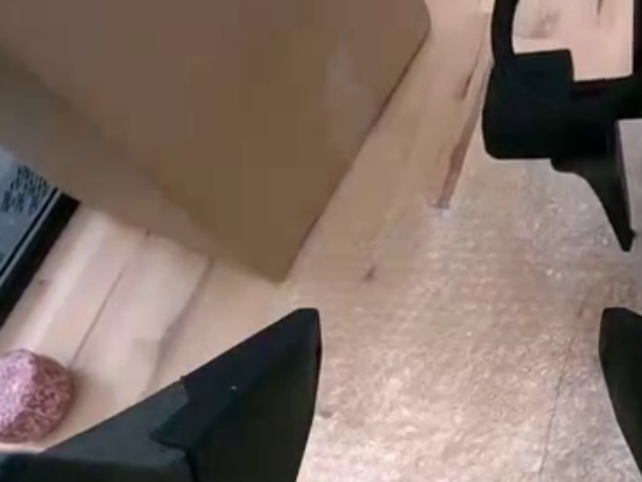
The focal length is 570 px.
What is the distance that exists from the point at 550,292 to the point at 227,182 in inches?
8.09

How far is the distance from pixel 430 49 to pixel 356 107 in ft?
0.312

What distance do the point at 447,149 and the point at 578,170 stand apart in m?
0.167

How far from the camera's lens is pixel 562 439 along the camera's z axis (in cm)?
28.6

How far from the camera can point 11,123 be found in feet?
1.185

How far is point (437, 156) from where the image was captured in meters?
0.408

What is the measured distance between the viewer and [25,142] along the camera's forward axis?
0.398 m

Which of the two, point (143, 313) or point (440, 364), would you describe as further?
point (143, 313)

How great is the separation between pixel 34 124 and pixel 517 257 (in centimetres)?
28.9

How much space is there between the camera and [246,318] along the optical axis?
0.414 meters

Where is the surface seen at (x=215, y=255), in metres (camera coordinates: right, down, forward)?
(-0.074, 0.011, 0.426)

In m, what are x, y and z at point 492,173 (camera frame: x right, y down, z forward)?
(0.120, -0.047, 0.380)

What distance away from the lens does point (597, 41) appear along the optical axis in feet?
1.284

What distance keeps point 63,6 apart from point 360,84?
0.709 ft

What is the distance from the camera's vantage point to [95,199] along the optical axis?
1.530 ft

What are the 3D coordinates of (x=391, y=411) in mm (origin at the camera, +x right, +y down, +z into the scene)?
(43, 102, 337)

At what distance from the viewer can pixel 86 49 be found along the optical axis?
0.266 metres

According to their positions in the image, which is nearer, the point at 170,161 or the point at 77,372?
the point at 170,161

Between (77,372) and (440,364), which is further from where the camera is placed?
(77,372)

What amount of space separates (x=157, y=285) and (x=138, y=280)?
0.86 inches

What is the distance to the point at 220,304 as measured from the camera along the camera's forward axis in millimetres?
431
